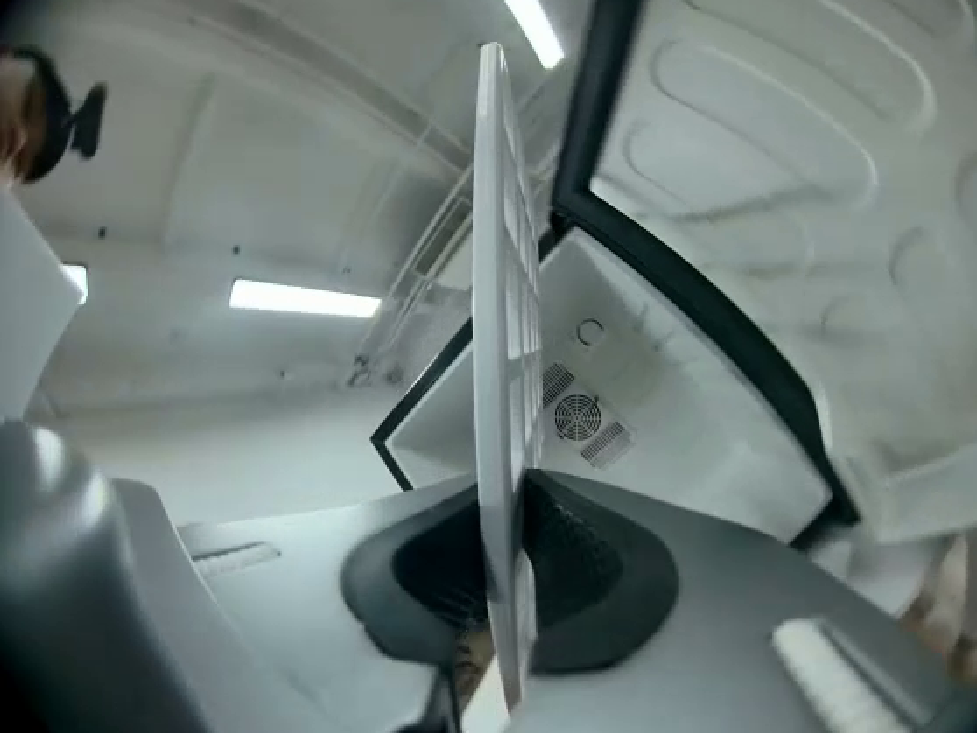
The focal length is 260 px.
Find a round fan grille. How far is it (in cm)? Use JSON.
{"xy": [578, 418], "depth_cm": 44.5}
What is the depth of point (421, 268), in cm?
240.6
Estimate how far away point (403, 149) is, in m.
1.792
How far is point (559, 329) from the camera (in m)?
0.464
